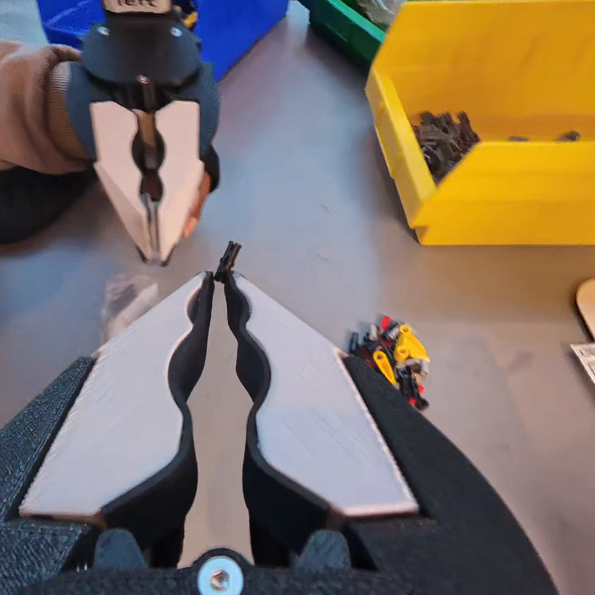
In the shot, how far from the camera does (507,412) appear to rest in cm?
28.6

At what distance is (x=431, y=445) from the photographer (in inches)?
3.10

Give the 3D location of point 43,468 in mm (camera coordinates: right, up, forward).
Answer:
(-43, -29, 61)

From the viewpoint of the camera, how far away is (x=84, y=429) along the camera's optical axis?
2.74 inches

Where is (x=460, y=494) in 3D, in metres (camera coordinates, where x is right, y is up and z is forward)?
(0.026, -0.032, 0.071)

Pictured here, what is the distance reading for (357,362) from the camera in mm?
98

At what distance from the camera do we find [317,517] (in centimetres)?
6.6

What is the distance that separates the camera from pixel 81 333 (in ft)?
0.901

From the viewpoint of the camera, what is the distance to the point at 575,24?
17.11 inches

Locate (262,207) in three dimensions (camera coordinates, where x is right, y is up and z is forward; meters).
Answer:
(-0.036, 0.081, 0.377)

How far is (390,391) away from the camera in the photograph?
9.0 centimetres

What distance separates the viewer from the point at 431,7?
403mm
